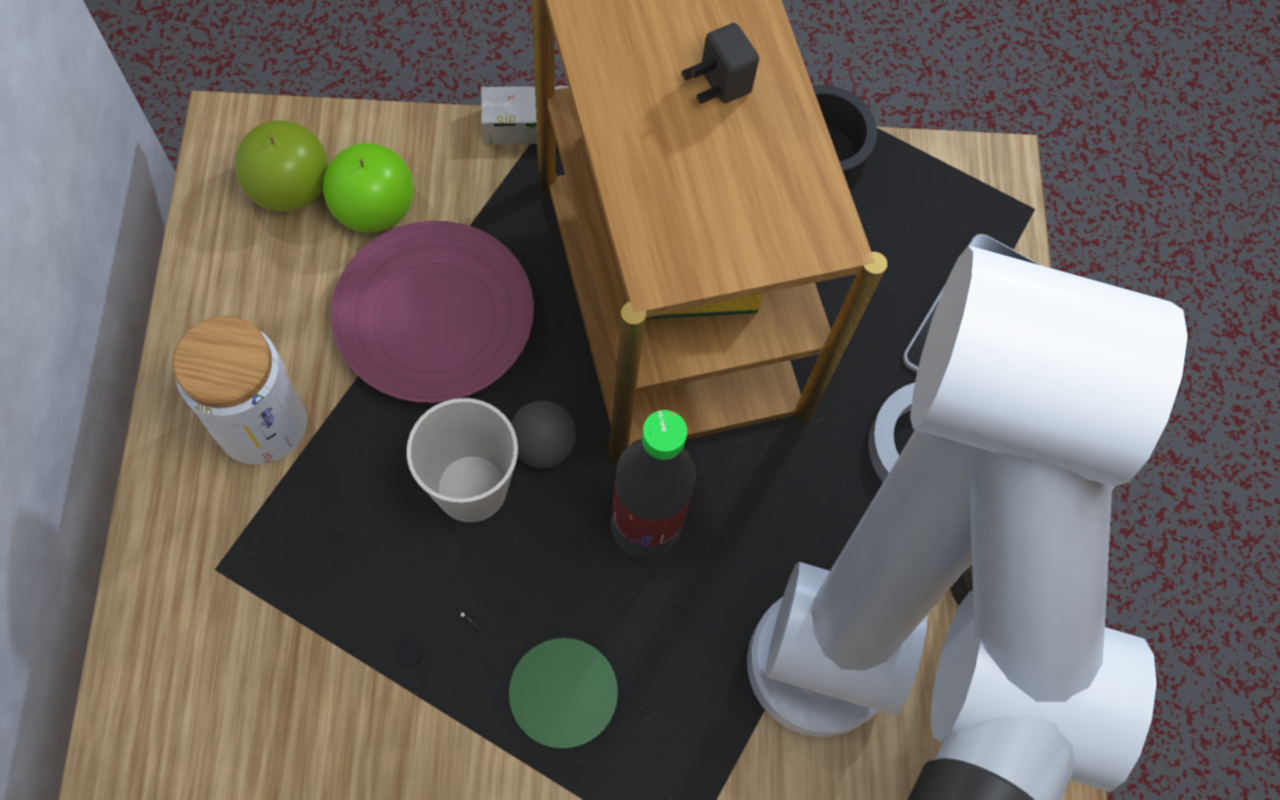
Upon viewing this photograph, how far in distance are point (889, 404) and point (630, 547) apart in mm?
261

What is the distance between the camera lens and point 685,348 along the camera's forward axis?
981 millimetres

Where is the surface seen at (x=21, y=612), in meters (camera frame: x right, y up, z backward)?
(-0.510, -0.175, -1.046)

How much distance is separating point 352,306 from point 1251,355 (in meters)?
1.46

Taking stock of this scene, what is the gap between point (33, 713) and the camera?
1.08m

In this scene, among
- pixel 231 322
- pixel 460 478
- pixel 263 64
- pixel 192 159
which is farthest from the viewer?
pixel 263 64

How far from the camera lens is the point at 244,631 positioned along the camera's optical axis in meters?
1.03

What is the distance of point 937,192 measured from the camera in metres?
1.22

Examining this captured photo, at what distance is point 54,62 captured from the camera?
1.06 meters

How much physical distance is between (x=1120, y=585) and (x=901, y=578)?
1.19m

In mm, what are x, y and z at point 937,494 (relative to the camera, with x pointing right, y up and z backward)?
(155, -49, -660)

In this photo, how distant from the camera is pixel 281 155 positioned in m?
1.11

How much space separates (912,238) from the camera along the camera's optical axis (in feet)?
3.93

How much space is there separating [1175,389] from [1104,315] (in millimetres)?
43

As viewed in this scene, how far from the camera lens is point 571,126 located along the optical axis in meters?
1.05

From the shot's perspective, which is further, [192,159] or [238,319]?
[192,159]

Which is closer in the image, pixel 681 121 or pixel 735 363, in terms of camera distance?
pixel 681 121
